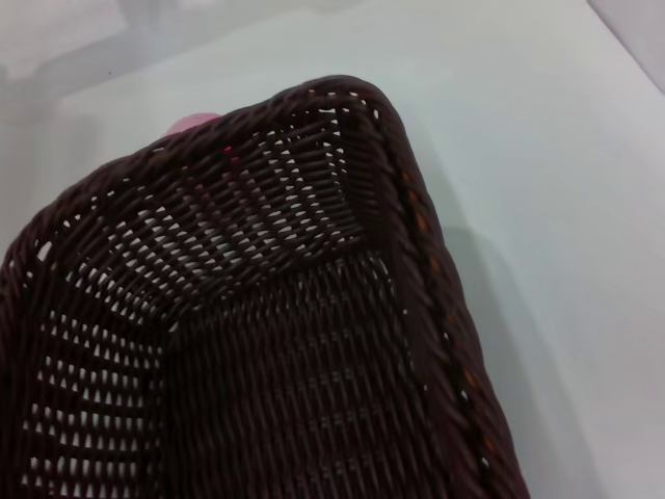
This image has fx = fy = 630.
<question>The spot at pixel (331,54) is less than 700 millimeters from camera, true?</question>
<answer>yes</answer>
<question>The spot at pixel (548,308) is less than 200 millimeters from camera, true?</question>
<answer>no</answer>
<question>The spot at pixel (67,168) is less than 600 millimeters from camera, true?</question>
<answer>yes</answer>
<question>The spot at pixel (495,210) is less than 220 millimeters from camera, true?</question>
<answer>no</answer>
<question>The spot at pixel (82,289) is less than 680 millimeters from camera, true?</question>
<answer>yes</answer>
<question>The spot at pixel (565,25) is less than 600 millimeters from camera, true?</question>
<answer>yes</answer>
